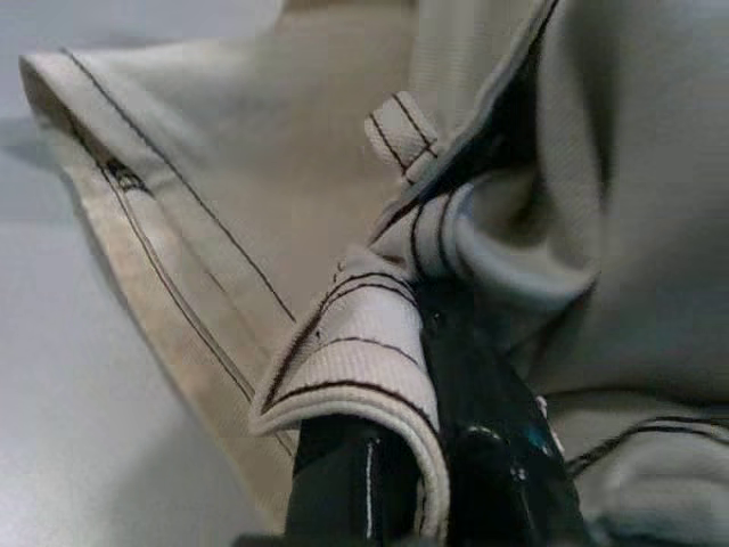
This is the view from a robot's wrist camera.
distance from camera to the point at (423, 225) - 7.8 centimeters
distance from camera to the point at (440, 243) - 7.7 centimeters
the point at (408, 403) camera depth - 5.9 centimeters
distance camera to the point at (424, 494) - 5.6 centimeters
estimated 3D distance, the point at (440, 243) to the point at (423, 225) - 0.4 centimeters
